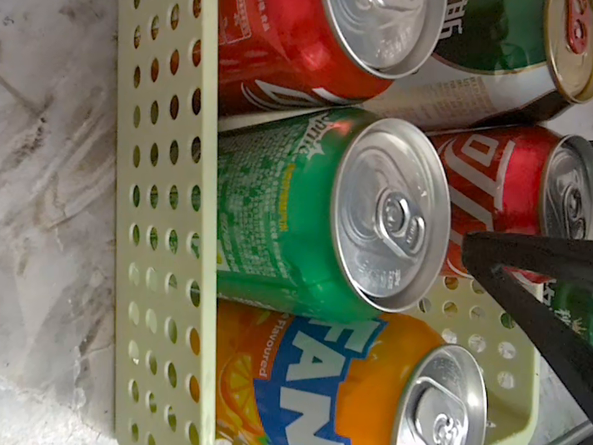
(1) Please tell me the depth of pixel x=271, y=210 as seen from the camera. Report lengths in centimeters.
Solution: 16.9 cm.
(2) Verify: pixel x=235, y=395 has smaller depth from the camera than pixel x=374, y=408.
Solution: No.
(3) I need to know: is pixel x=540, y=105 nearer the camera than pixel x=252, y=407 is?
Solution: No.
